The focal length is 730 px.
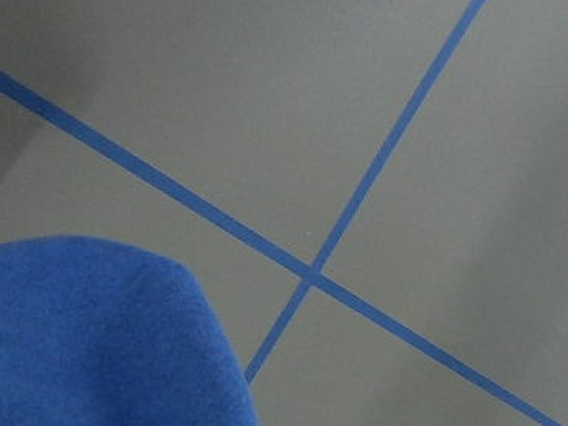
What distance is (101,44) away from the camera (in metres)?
0.430

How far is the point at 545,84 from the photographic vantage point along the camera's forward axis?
1.957ft

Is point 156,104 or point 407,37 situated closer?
point 156,104

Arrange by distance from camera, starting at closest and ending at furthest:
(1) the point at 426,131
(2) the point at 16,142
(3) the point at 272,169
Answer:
(2) the point at 16,142 < (3) the point at 272,169 < (1) the point at 426,131

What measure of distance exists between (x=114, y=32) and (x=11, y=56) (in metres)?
0.060

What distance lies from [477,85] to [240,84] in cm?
19.6

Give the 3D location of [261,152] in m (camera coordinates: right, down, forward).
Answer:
(-0.015, -0.040, 0.495)

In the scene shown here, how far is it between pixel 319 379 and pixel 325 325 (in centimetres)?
4.5

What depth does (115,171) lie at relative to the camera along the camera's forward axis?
450 millimetres

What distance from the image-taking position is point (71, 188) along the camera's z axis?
44.0cm

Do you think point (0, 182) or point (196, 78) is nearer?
point (0, 182)

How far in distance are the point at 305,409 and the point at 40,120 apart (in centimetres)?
29.8

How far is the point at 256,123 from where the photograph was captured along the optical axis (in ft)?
1.599

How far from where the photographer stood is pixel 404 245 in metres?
0.572

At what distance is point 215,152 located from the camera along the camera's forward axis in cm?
47.9

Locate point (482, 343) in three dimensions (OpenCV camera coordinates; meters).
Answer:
(0.173, 0.114, 0.640)

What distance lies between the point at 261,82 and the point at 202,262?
125 mm

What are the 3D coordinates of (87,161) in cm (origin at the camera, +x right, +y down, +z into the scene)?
(-11.8, -3.1, 44.1)

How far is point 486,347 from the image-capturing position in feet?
2.115

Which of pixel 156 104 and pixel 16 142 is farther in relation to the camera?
pixel 156 104

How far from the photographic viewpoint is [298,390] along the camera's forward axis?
0.560 m

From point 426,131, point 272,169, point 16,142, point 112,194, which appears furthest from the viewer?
point 426,131

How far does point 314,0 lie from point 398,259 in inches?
8.11
